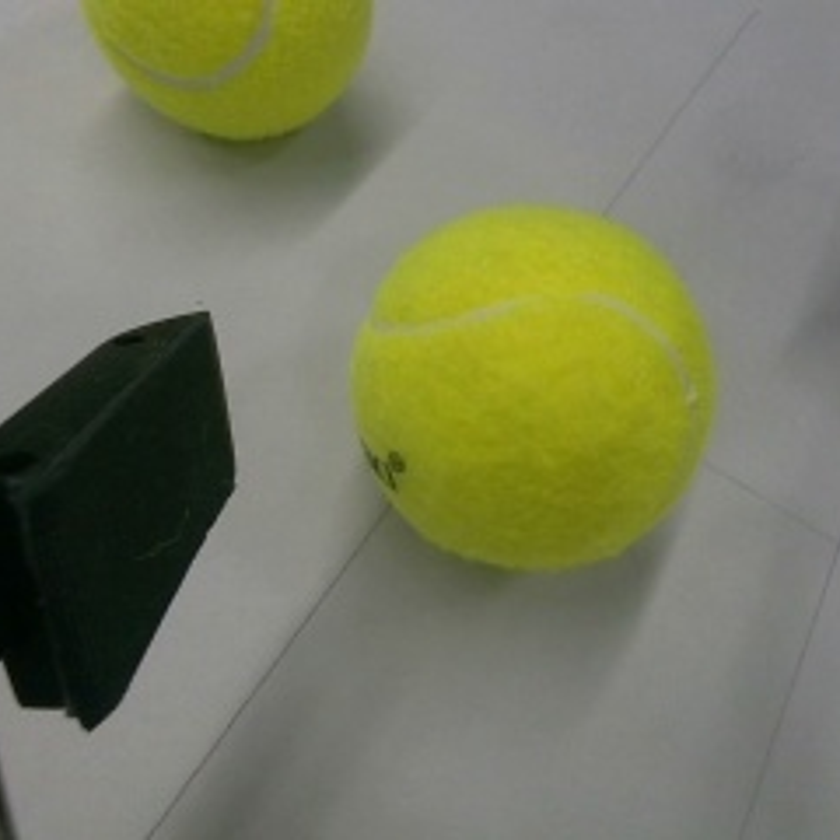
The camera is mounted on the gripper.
> Estimate depth: the tennis ball at (533,379).
I'd say 11.2 cm.
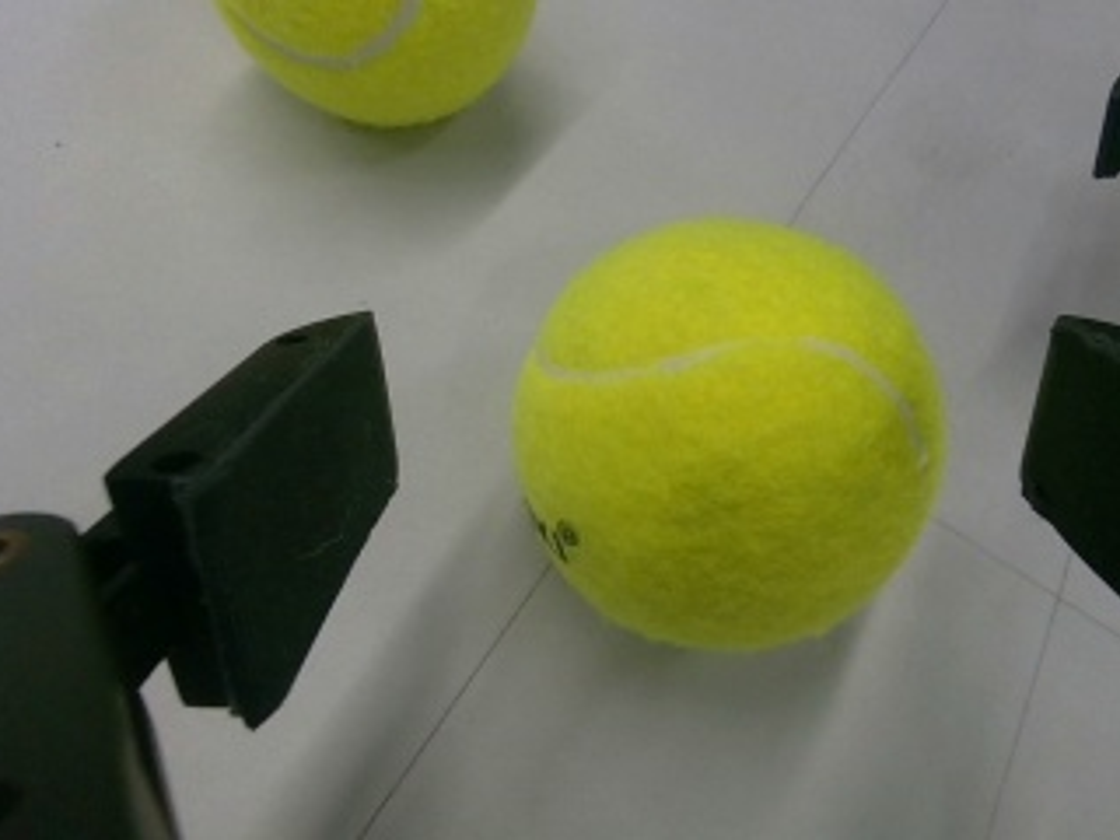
> Estimate depth: the tennis ball at (729,421).
I'd say 9.1 cm.
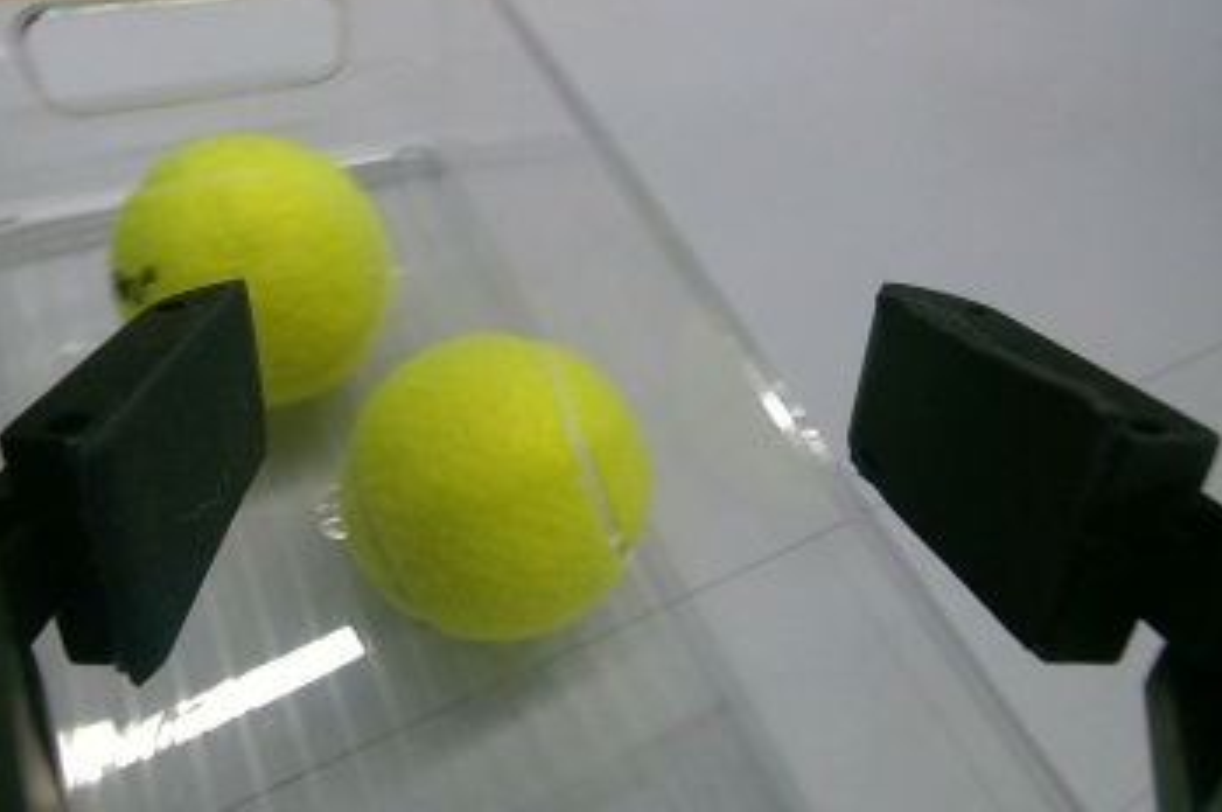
> Estimate depth: the tennis ball at (498,463).
I'd say 15.4 cm.
